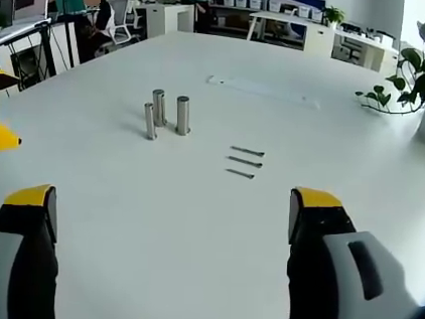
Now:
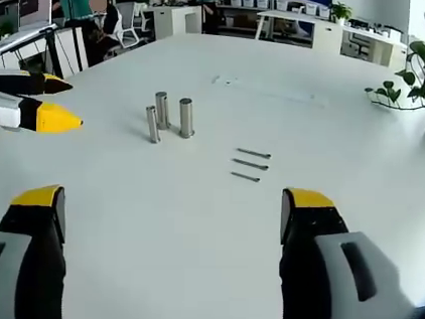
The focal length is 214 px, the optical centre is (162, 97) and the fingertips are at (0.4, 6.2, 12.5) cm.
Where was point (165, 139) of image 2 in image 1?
[162, 136]
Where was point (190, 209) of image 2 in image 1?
[188, 205]
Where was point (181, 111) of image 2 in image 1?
[178, 108]
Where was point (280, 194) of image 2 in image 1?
[288, 194]
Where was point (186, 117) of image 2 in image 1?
[183, 114]
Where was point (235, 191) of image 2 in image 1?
[231, 189]
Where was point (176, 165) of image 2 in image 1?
[173, 161]
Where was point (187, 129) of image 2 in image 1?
[184, 126]
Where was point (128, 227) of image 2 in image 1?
[126, 223]
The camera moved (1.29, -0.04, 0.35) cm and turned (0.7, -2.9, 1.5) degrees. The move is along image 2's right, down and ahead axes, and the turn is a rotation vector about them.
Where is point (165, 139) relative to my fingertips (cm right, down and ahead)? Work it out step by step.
Match in image 1: (162, 136)
Lens distortion: small
Corrected for the turn = (162, 136) rotated by (-0.7, 2.9, -1.5) degrees = (174, 139)
Parallax in x = 174 − 165 = 9 px, too small to triangulate
Depth ≈ 34.8 cm
Right of the camera = (x − centre x) × depth ÷ focal length = (165 − 162) × 34.8 ÷ 214 = 0.5 cm
Down from the camera = (y − centre y) × depth ÷ focal length = (139 − 97) × 34.8 ÷ 214 = 6.8 cm
From the fingertips = (right, down, depth) − fingertips = (0.5, 6.8, 34.8) − (0.4, 6.2, 12.5) = (0.1, 0.6, 22.3) cm
Would the fingertips close on that exact spot? no
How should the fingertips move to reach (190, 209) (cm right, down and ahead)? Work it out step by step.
Match in image 1: (188, 205)
Lens distortion: significant, but it mostly cancels in the depth
Corrected for the turn = (188, 205) rotated by (-0.7, 2.9, -1.5) degrees = (202, 208)
Parallax in x = 202 − 190 = 12 px
Pixels from centre = 202 − 162 = 40 px
Depth = (focal length × move right − pixels from centre × move ahead) ÷ parallax = (214 × 1.29 − 40 × 0.35) ÷ 12 = (276.06 − 14) ÷ 12 = 262.06 ÷ 12 = 21.8 cm
Right of the camera ≈ 3.3 cm
Down from the camera ≈ 12.8 cm
From the fingertips = (right, down, depth) − fingertips = (3.3, 12.8, 21.8) − (0.4, 6.2, 12.5) = (2.9, 6.6, 9.3) cm
Would the fingertips close on that exact spot? no
